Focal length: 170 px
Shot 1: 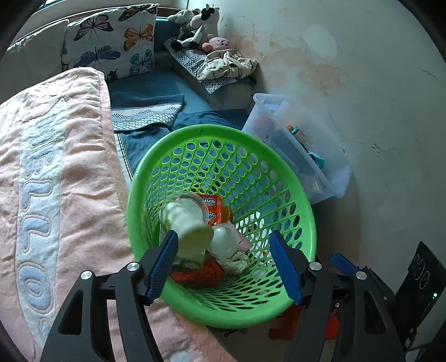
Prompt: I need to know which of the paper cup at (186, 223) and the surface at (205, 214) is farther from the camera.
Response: the surface at (205, 214)

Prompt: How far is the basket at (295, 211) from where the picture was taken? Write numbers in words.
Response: twenty-eight centimetres

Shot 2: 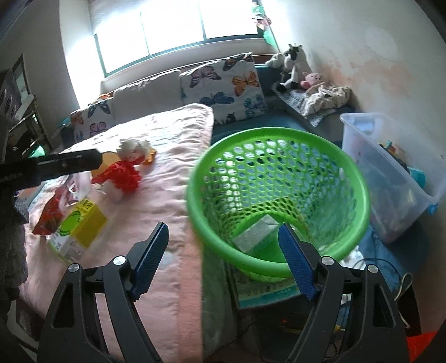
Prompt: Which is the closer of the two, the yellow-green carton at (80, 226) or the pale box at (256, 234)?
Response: the yellow-green carton

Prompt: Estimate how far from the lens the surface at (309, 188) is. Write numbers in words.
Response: thirty-four centimetres

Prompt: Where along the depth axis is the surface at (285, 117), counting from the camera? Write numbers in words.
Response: one hundred ten centimetres

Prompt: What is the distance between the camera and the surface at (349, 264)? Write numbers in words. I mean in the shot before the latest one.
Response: sixteen centimetres

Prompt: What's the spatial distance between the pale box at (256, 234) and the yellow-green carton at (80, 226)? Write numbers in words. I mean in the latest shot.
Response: thirty-three centimetres

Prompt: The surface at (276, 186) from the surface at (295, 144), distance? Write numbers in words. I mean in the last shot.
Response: twelve centimetres

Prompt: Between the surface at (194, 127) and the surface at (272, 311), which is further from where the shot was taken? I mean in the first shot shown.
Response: the surface at (194, 127)

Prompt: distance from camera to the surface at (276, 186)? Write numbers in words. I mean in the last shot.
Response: forty centimetres

